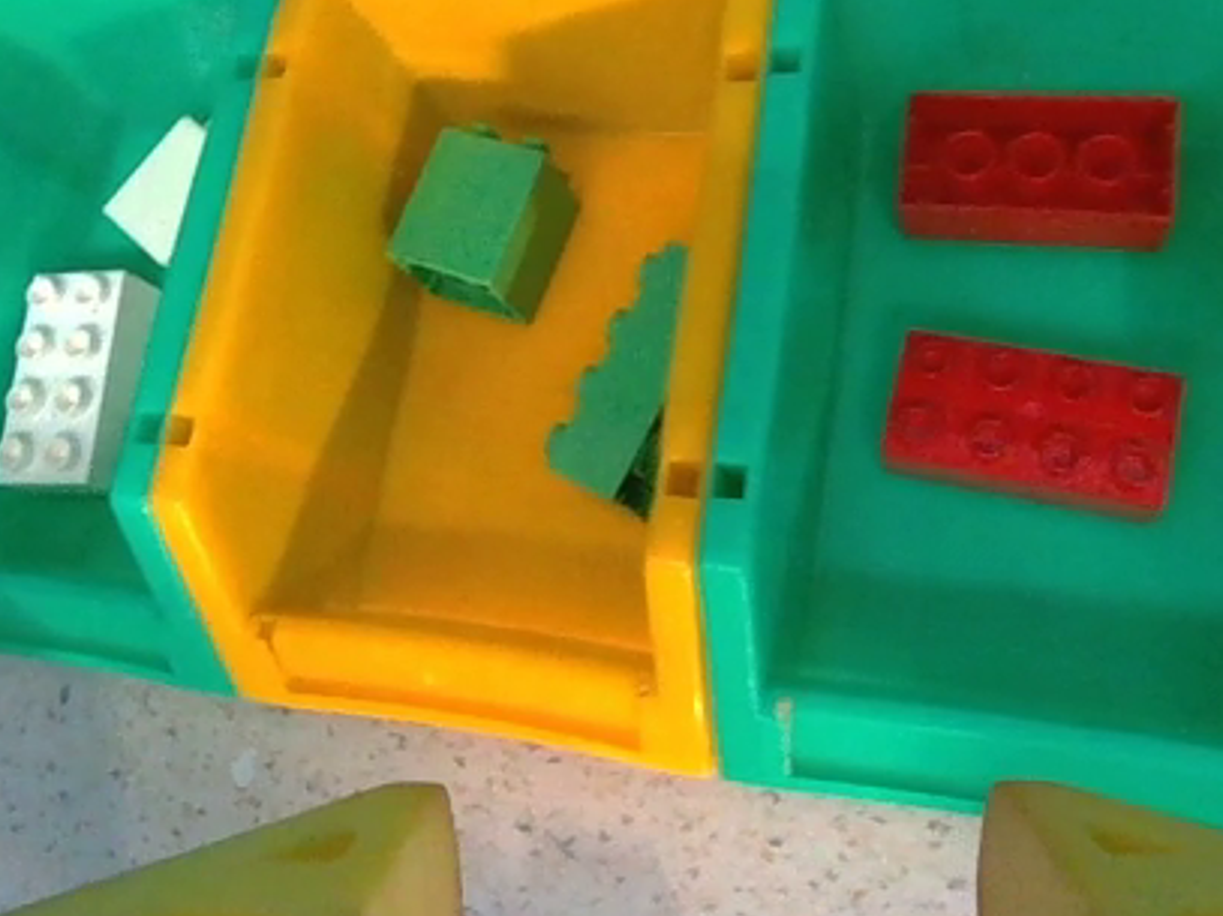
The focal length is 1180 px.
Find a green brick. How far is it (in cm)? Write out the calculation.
Position in the image: (485, 229)
Endpoints: (452, 299), (521, 143)
Apparent size = sqrt((521 - 452)**2 + (299 - 143)**2) = 171 px
Actual size ~ 4.6 cm
Distance = focal length * actual size / apparent size = 1180 * 4.6 / 171 = 31.7 cm
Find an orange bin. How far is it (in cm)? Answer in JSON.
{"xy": [377, 539], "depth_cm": 31.8}
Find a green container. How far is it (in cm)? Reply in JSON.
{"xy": [918, 638], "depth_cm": 28.0}
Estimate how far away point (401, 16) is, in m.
0.293
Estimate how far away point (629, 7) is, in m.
0.271
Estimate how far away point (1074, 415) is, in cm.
26.6
